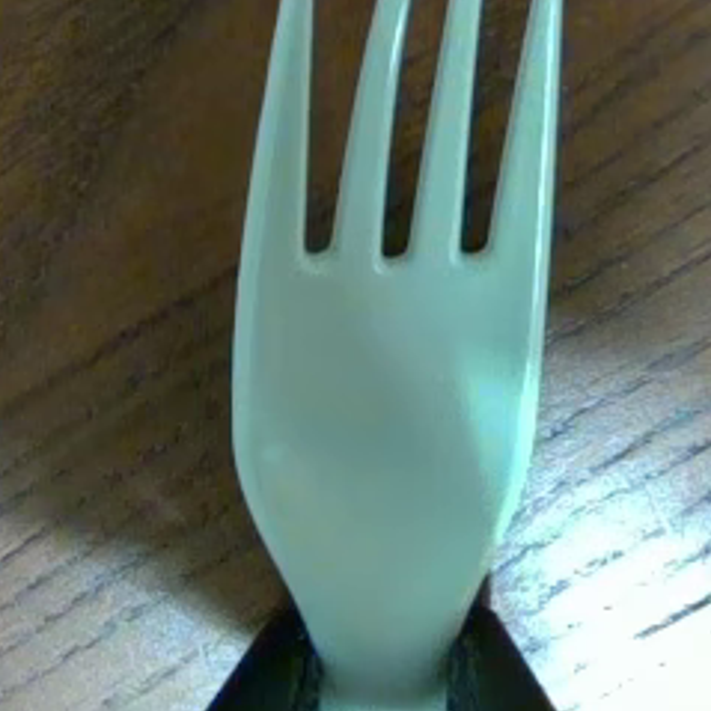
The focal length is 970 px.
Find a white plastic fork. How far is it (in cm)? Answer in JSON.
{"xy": [388, 346], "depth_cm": 8.0}
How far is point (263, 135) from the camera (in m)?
0.076
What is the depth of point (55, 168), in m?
0.079
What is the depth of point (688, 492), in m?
0.089
